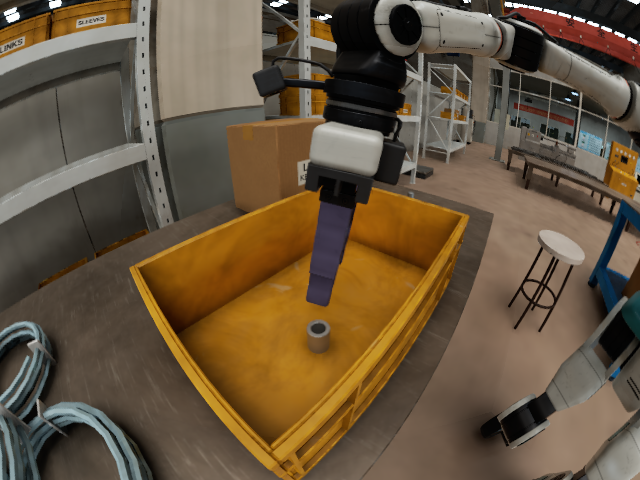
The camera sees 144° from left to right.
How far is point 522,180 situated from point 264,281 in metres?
5.795

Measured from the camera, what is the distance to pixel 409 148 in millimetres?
5560

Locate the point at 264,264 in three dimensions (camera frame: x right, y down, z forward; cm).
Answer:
(-10.3, 4.5, 46.2)

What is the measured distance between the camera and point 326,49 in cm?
135.1

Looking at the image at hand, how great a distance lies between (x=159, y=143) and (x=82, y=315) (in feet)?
2.853

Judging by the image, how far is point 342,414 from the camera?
0.178 m

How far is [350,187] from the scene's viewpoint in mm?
185

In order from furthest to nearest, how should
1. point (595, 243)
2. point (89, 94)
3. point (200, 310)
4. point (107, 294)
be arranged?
point (595, 243) → point (89, 94) → point (107, 294) → point (200, 310)

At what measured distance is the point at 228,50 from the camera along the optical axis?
0.915 meters

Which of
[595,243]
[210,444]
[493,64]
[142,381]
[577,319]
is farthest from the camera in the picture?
[493,64]

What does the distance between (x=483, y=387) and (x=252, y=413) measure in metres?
1.091

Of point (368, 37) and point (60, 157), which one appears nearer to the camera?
point (368, 37)

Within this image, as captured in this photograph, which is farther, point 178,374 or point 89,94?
point 89,94

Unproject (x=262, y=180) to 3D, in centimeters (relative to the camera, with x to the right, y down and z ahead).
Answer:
(-15.3, -15.9, 65.3)

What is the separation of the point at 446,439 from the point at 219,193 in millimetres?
1491

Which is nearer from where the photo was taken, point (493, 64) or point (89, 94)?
point (89, 94)

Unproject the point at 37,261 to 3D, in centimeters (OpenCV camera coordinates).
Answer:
(-221.2, 16.8, 108.5)

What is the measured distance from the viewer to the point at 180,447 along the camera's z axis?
198 millimetres

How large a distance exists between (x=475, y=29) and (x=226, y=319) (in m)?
0.533

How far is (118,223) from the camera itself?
1.638m

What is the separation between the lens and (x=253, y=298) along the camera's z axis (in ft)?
1.420

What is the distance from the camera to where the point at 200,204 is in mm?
1130

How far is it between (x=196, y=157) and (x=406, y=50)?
1108 millimetres
